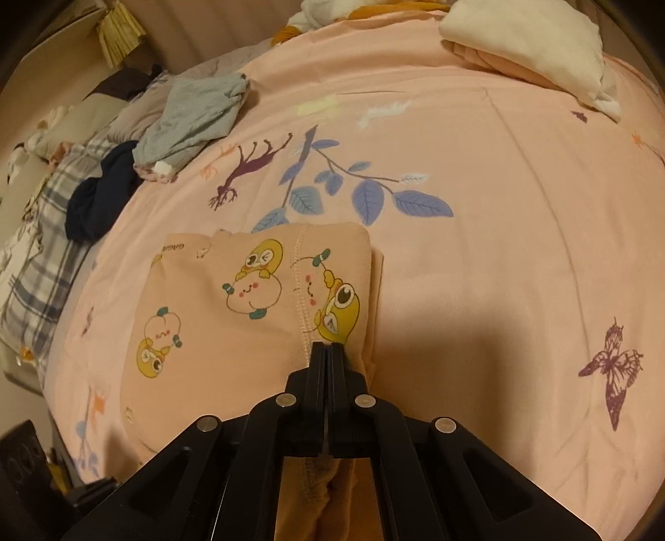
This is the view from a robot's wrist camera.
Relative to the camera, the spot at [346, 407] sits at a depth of 3 inches.
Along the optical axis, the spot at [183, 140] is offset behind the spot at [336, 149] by 5 inches.
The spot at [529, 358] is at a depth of 4 inches.
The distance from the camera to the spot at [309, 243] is 5 inches.
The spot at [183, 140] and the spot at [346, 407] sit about 20 inches from each other.
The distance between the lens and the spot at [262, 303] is 5 inches.
